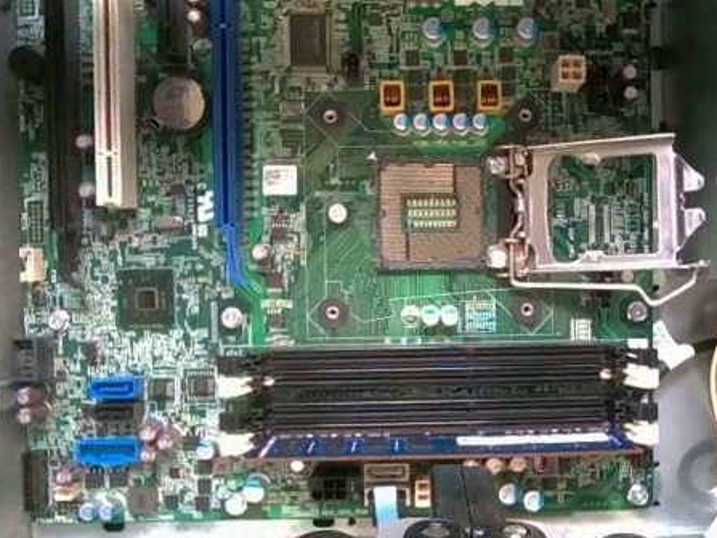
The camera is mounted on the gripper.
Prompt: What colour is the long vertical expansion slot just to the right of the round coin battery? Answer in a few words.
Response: Blue

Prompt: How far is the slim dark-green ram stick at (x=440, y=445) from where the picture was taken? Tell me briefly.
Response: 218 mm from the camera.

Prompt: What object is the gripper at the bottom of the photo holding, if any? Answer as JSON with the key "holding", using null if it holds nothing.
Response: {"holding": null}

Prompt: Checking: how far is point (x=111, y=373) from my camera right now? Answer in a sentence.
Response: That's 251 mm.

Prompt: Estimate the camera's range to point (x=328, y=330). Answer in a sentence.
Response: I'd say 246 mm.

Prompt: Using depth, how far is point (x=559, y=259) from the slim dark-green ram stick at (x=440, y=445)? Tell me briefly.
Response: Around 84 mm.

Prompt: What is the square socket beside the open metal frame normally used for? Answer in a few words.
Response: Holding a computer processor (CPU)

